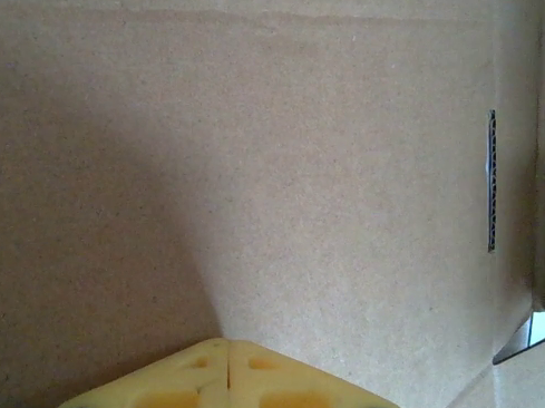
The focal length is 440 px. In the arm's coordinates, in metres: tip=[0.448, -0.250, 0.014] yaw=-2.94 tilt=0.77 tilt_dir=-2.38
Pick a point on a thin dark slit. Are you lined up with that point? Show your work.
Thin dark slit: at (490, 180)
Spot straight below the gripper: (212, 356)
Offset right in the picture ≈ 0.143 m
Offset up in the picture ≈ 0.036 m
Picture right, in the arm's axes = (cos(yaw), sin(yaw)) = (cos(-2.94), sin(-2.94)) = (-0.980, -0.200)
Picture up, in the arm's axes = (-sin(yaw), cos(yaw)) = (0.200, -0.980)
Move = offset right × picture right + offset up × picture up = 0.143 × (-0.980, -0.200) + 0.036 × (0.200, -0.980) = (-0.133, -0.064) m
New position = tip + move = (0.448, -0.250) + (-0.133, -0.064) = (0.315, -0.314) m
Length of the move = √((-0.133)² + (-0.064)²) = 0.148 m
Lined up (within 0.02 m)? 0.148 ≥ 0.02, so no
